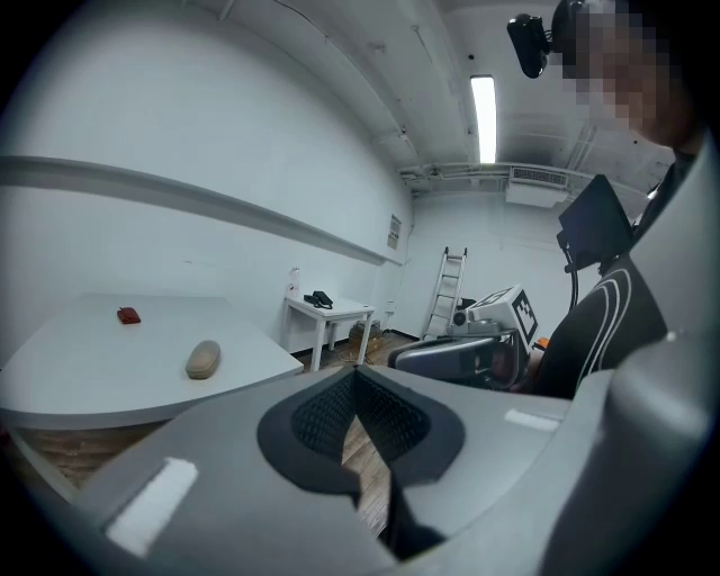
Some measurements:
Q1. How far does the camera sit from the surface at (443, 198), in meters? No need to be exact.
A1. about 2.9 m

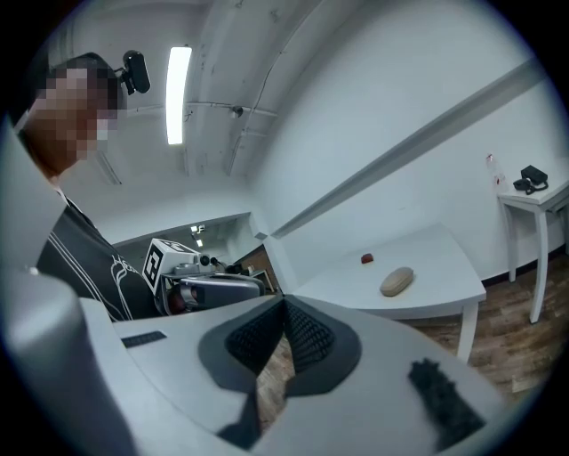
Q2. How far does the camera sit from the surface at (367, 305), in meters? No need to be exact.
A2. about 0.4 m

